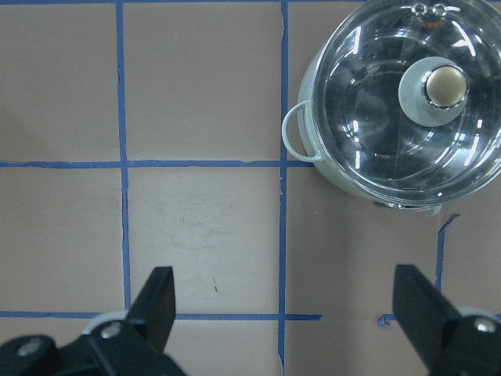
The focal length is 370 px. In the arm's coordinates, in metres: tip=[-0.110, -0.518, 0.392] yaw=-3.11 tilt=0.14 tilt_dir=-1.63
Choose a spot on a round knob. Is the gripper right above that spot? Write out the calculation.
Round knob: at (446, 86)
Where the gripper would land: (267, 195)
Error right in the picture ≈ 0.165 m
Error up in the picture ≈ 0.118 m
Picture right, in the arm's axes = (cos(yaw), sin(yaw)) = (cos(-3.11), sin(-3.11)) = (-1.000, -0.032)
Picture up, in the arm's axes = (-sin(yaw), cos(yaw)) = (0.032, -1.000)
Move = error right * picture right + error up * picture up = 0.165 * (-1.000, -0.032) + 0.118 * (0.032, -1.000) = (-0.161, -0.123) m
Goal = tip + move = (-0.110, -0.518) + (-0.161, -0.123) = (-0.271, -0.641) m
Distance to move = sqrt((-0.161)^2 + (-0.123)^2) = 0.203 m
Lined up (within 0.02 m)? 0.203 >= 0.02, so no
